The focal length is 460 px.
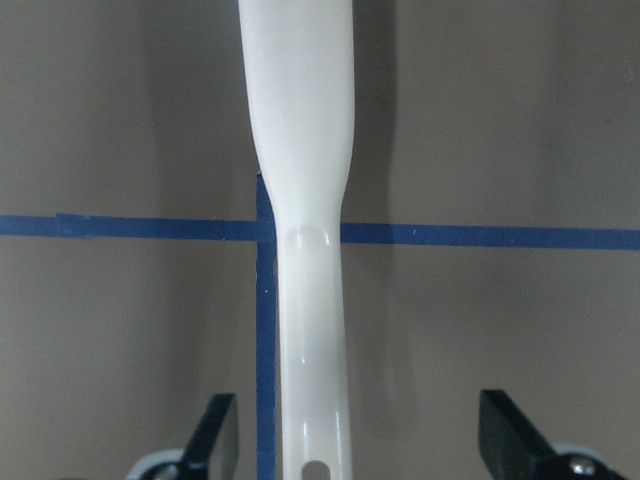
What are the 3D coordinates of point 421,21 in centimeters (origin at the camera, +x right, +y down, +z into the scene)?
(4.2, -9.5, 20.3)

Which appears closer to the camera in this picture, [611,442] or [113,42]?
[113,42]

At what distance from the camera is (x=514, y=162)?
214mm

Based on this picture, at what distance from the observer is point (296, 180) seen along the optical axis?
16.1cm

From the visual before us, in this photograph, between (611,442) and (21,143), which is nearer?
(21,143)

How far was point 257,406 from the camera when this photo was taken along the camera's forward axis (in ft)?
0.786

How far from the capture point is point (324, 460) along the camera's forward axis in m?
0.155

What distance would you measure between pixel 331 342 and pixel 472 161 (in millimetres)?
112

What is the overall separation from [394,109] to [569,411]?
17.8 cm

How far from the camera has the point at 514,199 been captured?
0.218m

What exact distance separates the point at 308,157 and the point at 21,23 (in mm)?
154

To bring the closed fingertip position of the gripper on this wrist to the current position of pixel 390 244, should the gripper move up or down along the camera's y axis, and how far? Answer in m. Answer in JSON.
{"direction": "up", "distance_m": 0.056}

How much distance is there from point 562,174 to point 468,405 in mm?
124

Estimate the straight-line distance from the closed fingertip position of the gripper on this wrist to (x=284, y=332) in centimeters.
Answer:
3.7

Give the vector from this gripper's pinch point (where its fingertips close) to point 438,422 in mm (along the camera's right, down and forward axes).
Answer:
(48, 36, 80)

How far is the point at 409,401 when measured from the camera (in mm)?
238

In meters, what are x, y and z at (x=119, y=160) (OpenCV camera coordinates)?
(-0.097, -0.036, 0.217)

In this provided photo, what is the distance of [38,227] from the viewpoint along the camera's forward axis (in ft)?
0.734

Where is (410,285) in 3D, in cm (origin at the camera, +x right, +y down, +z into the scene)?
(4.1, 2.4, 22.6)

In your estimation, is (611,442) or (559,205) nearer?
(559,205)

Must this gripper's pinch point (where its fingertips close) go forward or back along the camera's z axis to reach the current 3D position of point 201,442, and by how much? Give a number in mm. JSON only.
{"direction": "back", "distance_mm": 42}

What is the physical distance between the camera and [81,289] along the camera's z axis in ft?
0.752

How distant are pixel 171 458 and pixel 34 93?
0.632ft

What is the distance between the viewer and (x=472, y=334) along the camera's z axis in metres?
0.231
